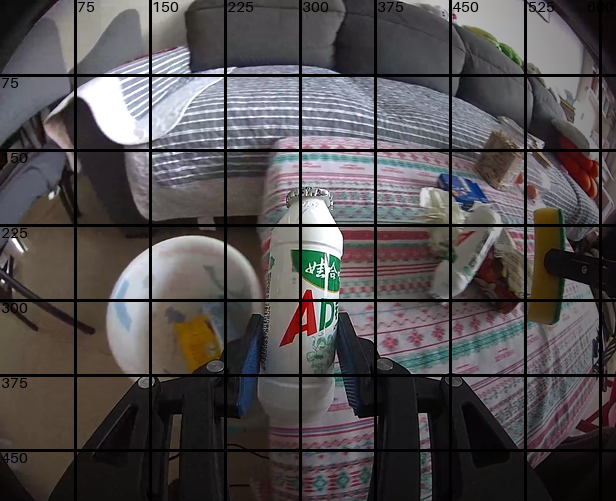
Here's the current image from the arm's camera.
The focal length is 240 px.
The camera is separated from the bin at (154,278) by 27.3 centimetres.
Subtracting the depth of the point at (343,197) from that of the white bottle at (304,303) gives -20.3 centimetres.
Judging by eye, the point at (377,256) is 25.1 centimetres from the camera.
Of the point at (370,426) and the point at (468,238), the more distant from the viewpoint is the point at (468,238).
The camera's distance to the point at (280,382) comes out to 9.6 centimetres.
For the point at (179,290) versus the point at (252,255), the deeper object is the point at (252,255).
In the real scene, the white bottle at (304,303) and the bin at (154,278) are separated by 26.4 centimetres, point to point.
